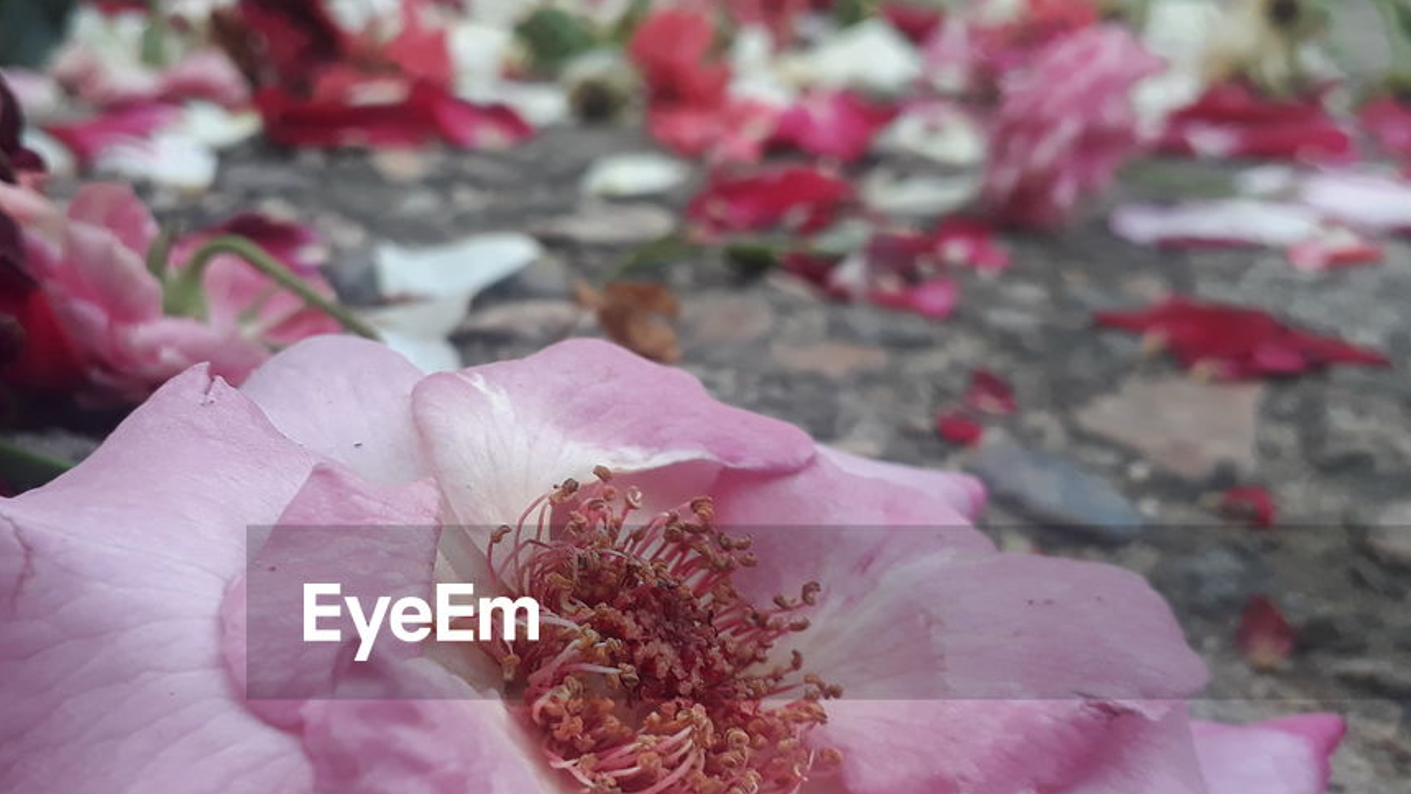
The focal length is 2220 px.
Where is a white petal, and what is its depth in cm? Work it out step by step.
Position in the image: (1216, 222)
Endpoints: (1109, 222), (1319, 222)
Apparent size = 1319 - 1109 = 210 px
True size ≈ 3.0 cm
Depth = focal length × true size / apparent size = 2220 × 3.0 / 210 = 31.7 cm
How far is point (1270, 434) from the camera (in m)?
0.244
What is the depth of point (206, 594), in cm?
12.0
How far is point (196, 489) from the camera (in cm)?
12.6
